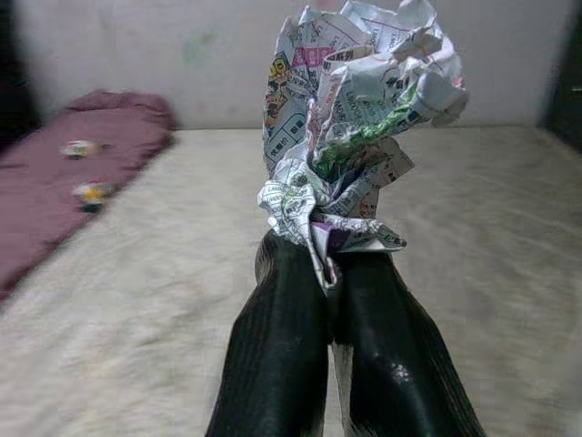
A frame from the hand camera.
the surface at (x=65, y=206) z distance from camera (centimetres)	90.3
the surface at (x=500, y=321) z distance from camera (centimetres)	56.2
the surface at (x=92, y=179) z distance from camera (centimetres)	98.0
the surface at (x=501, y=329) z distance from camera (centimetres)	55.1
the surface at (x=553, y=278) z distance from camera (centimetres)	62.6
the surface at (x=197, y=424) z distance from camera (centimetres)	46.5
